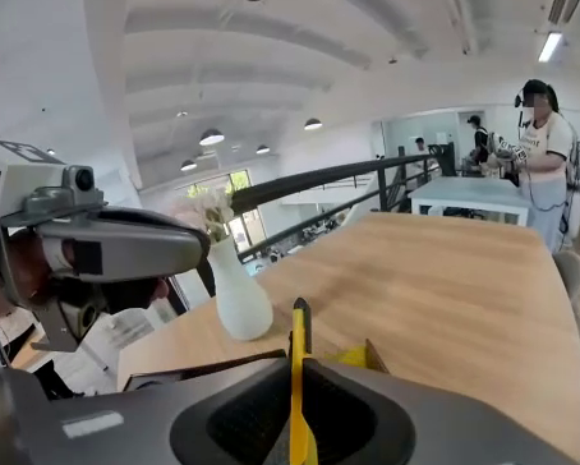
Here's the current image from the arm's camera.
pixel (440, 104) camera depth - 3.95 m
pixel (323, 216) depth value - 1.07 m
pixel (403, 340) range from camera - 0.26 m
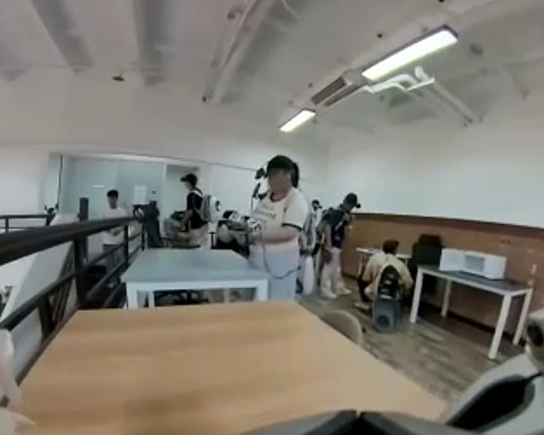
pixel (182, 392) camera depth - 0.44 m
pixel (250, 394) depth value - 0.44 m
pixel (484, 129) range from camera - 2.84 m
